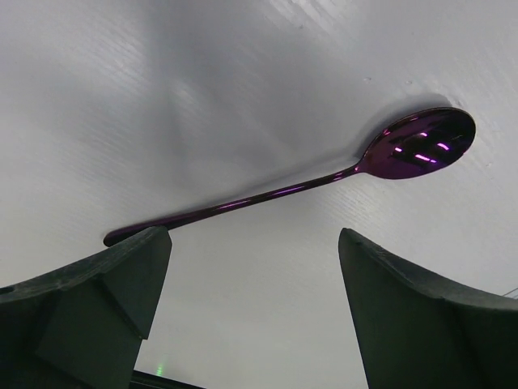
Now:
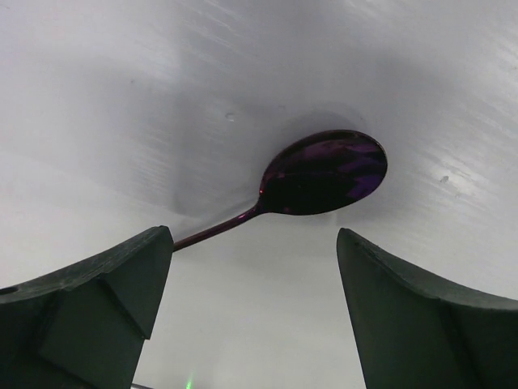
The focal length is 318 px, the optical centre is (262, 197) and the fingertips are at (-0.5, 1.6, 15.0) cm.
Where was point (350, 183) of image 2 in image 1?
[438, 154]
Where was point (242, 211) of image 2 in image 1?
[340, 170]
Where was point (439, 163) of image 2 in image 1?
[491, 149]
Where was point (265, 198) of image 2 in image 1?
[367, 159]
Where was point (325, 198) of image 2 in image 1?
[414, 166]
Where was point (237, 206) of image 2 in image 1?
[332, 165]
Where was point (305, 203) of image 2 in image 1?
[400, 167]
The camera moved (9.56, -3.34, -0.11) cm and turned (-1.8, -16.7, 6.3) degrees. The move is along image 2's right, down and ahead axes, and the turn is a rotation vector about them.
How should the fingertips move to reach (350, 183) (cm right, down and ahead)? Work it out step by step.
Match in image 1: (438, 154)
Lens distortion: small
With the camera's turn undone = (438, 154) rotated by (1.8, 16.7, -6.3) degrees = (580, 102)
Parallax in x = 580 - 350 = 230 px
Pixels from centre = 580 - 262 = 318 px
Depth = (focal length * move right - pixels from centre * move ahead) / parallax = (318 * 9.56 - 318 * (-0.11)) / 230 = (3040.08 - (-34.98)) / 230 = 3075.06 / 230 = 13.4 cm
Right of the camera = (x - centre x) * depth / focal length = (350 - 262) * 13.4 / 318 = 3.7 cm
Down from the camera = (y - centre y) * depth / focal length = (183 - 197) * 13.4 / 318 = -0.6 cm
Offset = (right, down, depth) - fingertips = (3.7, -0.6, 13.4) - (-0.5, 1.6, 15.0) = (4.2, -2.2, -1.6) cm
Between the fingers? no
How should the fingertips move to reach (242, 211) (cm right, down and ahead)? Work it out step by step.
Match in image 1: (340, 170)
Lens distortion: small
With the camera's turn undone = (340, 170) rotated by (1.8, 16.7, -6.3) degrees = (445, 141)
Parallax in x = 445 - 242 = 203 px
Pixels from centre = 445 - 262 = 183 px
Depth = (focal length * move right - pixels from centre * move ahead) / parallax = (318 * 9.56 - 183 * (-0.11)) / 203 = (3040.08 - (-20.13)) / 203 = 3060.21 / 203 = 15.1 cm
Right of the camera = (x - centre x) * depth / focal length = (242 - 262) * 15.1 / 318 = -0.9 cm
Down from the camera = (y - centre y) * depth / focal length = (211 - 197) * 15.1 / 318 = 0.7 cm
Offset = (right, down, depth) - fingertips = (-0.9, 0.7, 15.1) - (-0.5, 1.6, 15.0) = (-0.4, -0.9, 0.1) cm
Between the fingers? maybe
